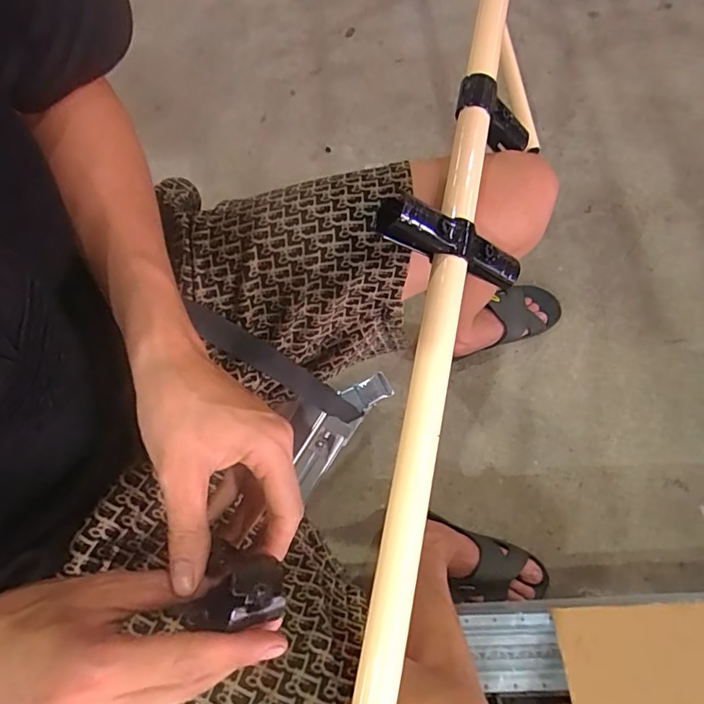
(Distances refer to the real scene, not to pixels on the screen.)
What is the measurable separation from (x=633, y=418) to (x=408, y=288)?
0.597 m

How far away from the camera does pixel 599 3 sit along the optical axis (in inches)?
41.99

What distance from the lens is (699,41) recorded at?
1.007m

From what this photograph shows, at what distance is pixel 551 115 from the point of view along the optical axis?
0.995m

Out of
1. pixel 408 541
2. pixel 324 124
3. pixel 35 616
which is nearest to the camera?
pixel 35 616

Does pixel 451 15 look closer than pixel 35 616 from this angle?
No

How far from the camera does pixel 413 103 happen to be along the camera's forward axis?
104.2 cm

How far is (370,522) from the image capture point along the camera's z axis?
2.748 ft

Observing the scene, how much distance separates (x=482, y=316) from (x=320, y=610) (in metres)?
0.554

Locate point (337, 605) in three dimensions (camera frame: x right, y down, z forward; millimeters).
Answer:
(-9, 199, 418)

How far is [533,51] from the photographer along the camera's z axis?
3.394 feet

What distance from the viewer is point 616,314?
0.886 meters

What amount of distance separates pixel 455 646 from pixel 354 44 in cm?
109.0

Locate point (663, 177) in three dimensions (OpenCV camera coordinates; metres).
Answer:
(0.618, -0.347, 0.929)

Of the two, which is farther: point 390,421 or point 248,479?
point 390,421

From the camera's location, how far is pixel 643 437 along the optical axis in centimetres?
82.7

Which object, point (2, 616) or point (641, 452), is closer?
point (2, 616)

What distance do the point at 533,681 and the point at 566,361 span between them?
0.482 meters

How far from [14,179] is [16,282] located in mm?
53

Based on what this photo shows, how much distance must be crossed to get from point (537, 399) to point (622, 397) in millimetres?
147

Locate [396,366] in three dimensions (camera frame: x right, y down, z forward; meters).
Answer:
(0.082, 0.024, 0.897)

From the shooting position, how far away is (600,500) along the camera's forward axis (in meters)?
0.813

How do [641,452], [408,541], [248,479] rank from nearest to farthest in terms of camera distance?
1. [248,479]
2. [408,541]
3. [641,452]
